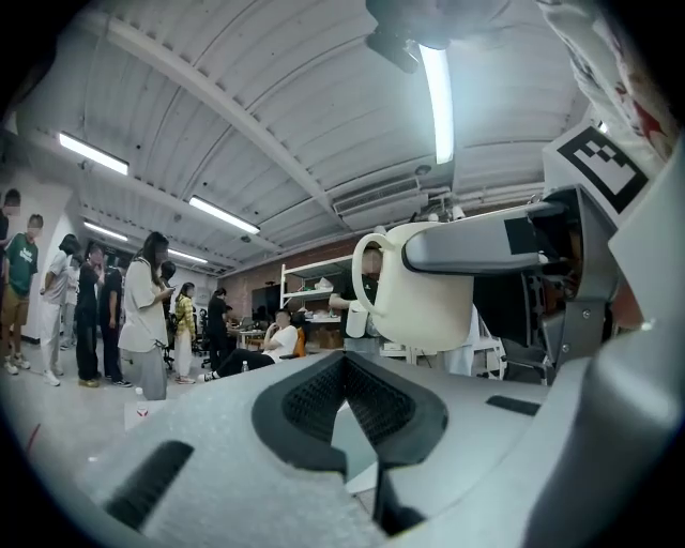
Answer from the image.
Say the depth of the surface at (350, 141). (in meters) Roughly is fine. Roughly 1.70m
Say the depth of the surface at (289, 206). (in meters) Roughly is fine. Roughly 2.83m
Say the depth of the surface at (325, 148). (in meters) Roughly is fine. Roughly 1.77m
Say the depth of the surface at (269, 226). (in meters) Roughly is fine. Roughly 3.39m
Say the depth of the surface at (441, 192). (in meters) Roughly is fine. Roughly 2.19m
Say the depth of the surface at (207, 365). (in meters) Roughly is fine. Roughly 2.68m
